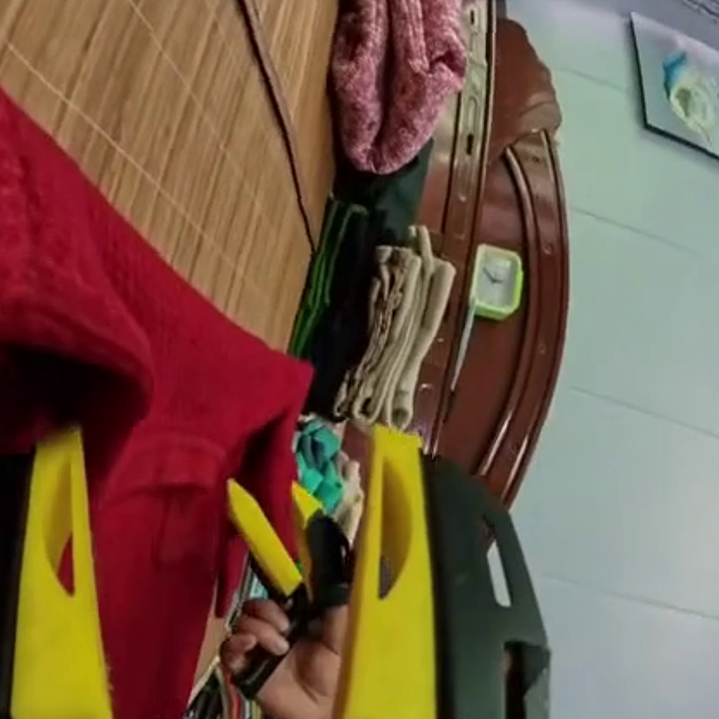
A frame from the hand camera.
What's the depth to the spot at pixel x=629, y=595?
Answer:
1.68 m
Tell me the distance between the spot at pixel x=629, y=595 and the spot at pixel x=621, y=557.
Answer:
0.17 m
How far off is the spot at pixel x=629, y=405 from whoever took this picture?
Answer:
1.76 m
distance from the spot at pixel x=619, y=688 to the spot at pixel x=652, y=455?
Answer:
0.95 m
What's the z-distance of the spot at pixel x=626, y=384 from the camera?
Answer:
1.77 m
